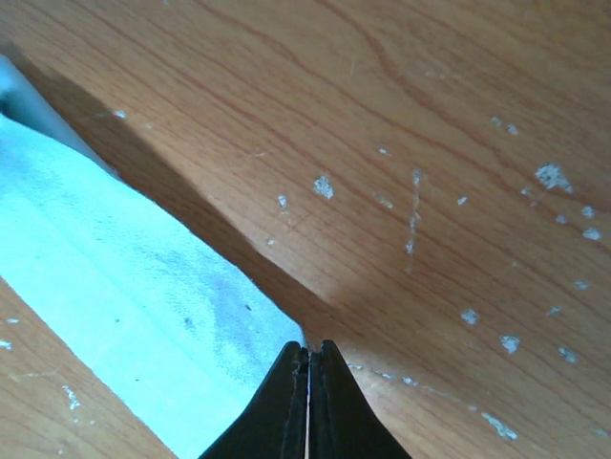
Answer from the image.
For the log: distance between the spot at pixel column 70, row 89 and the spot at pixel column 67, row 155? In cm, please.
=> 2.5 centimeters.
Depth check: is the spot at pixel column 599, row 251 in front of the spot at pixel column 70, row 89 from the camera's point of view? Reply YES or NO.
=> YES.
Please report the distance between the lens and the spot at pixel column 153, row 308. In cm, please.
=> 11.6 centimeters.
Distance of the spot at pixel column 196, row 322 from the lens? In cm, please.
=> 11.2 centimeters.
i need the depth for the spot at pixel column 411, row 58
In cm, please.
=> 9.2 centimeters.
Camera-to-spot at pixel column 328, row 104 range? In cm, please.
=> 9.9 centimeters.
